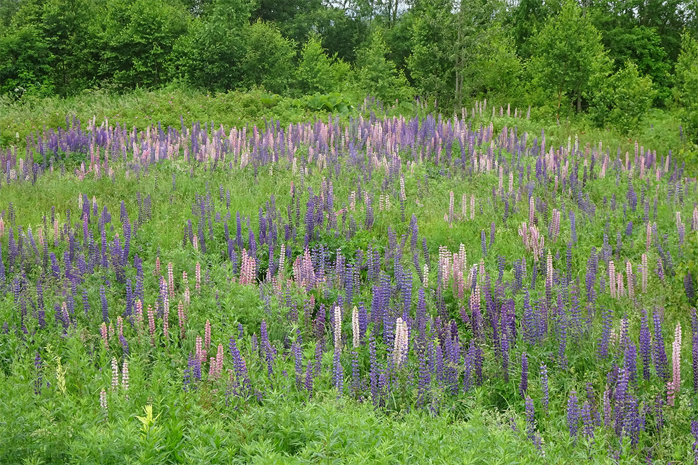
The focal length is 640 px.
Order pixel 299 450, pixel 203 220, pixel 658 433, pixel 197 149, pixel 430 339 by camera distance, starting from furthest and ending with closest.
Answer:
pixel 197 149, pixel 203 220, pixel 430 339, pixel 658 433, pixel 299 450

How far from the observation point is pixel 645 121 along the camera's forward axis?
18859 millimetres

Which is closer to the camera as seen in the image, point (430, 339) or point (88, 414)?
point (88, 414)

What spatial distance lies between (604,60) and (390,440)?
56.9ft

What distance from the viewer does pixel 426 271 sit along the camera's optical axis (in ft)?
20.7

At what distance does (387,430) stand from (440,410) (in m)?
0.83

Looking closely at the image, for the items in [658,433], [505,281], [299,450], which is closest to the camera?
[299,450]

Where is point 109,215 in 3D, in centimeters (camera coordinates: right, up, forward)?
(-299, 21, 799)

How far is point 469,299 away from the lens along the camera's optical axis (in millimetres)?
6055

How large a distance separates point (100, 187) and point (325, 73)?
16.2 meters

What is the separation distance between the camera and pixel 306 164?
10820 mm

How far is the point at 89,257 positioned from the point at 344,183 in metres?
4.32

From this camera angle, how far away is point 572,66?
1856 cm

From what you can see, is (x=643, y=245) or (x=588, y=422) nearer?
(x=588, y=422)

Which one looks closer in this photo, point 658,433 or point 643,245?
point 658,433

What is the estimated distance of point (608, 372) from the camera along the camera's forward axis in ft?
16.2

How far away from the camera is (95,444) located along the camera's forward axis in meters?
3.27

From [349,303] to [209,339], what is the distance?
1.47 meters

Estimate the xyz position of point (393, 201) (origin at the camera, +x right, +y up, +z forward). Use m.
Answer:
(0.62, 0.43, 9.01)

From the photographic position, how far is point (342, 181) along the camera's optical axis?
33.2 ft

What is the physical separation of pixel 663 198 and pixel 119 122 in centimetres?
1208

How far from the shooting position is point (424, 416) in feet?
13.1

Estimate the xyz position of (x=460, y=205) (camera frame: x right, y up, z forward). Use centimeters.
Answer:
(156, 38, 902)
